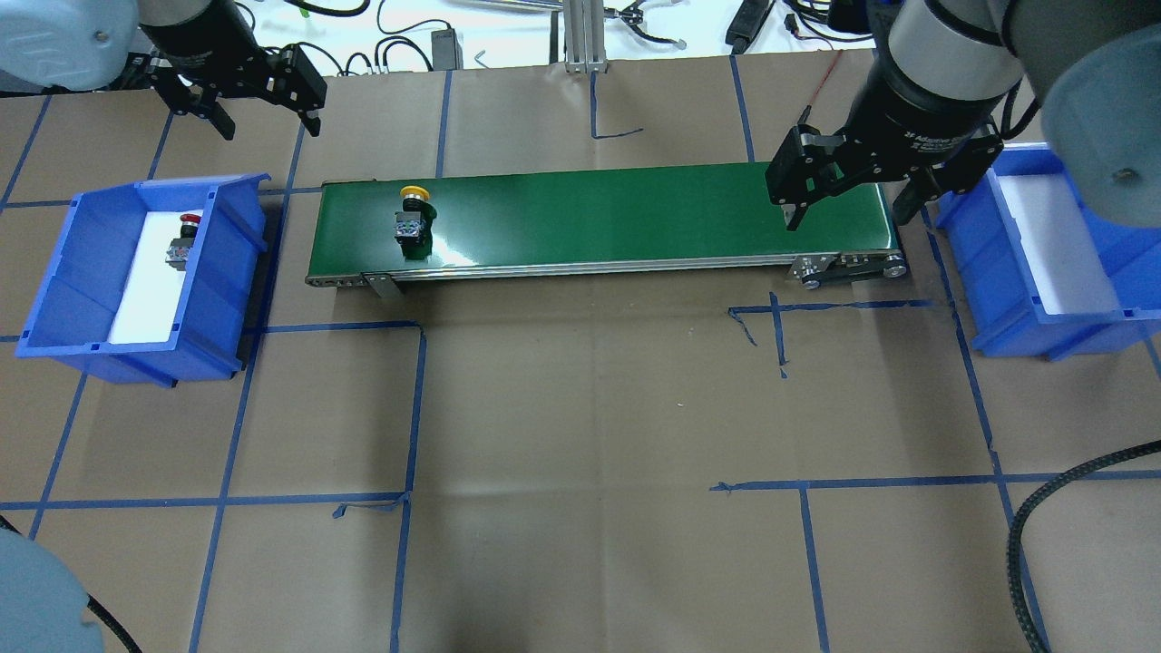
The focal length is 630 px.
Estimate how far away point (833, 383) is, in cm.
82.9
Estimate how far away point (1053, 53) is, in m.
0.244
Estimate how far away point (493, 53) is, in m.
1.215
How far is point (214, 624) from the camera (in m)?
0.745
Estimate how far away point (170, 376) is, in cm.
85.8
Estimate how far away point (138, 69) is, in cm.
122.7
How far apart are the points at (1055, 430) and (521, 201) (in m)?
0.749
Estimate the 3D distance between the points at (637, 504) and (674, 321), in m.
0.253
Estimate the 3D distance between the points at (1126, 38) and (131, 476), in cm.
103.6
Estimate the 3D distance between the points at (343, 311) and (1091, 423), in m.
1.000
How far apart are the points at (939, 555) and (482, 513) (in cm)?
54.3
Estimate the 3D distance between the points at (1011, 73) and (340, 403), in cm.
79.5
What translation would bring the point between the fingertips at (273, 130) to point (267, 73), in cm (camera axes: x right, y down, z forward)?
3.6, -2.5, -8.6
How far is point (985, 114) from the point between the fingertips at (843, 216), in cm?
16.4
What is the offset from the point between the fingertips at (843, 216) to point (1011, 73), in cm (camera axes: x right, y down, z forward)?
0.9, -4.1, -19.3
